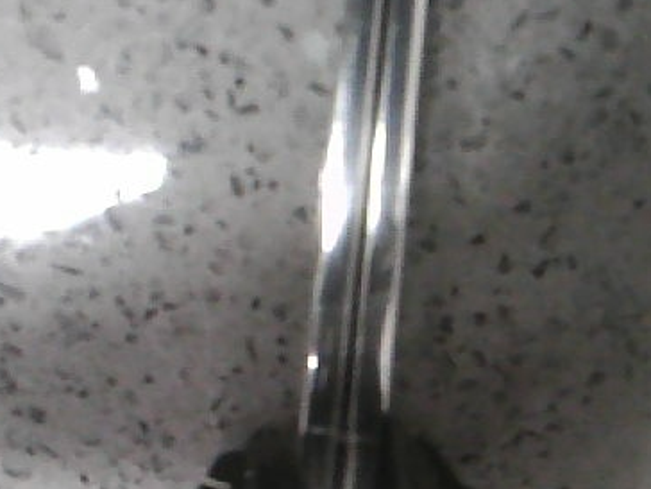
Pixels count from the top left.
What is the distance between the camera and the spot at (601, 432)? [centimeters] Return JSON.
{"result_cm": 12.4}
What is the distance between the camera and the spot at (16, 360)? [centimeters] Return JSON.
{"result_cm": 11.5}
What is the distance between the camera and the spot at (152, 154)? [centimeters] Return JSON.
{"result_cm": 10.8}
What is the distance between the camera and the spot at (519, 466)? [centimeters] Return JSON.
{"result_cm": 12.5}
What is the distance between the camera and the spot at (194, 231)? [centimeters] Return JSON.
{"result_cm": 11.1}
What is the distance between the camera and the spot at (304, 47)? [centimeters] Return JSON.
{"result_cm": 10.5}
